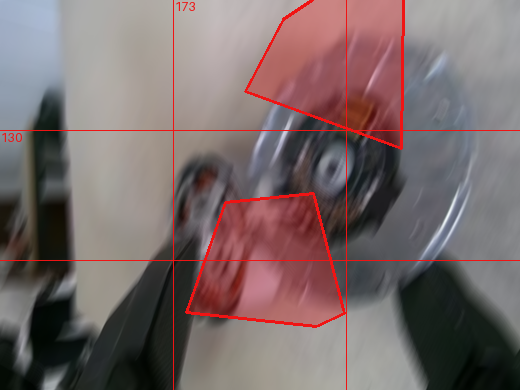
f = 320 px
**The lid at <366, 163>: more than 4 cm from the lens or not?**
yes

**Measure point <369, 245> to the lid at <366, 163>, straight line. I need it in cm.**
2.6 cm

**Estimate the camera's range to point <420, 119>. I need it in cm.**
8.6 cm

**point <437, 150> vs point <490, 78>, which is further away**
point <490, 78>

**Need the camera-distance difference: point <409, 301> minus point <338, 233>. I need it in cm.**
-2.1 cm

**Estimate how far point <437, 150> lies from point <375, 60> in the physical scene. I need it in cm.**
3.3 cm

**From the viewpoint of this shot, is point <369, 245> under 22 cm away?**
yes

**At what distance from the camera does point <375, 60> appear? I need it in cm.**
9.5 cm

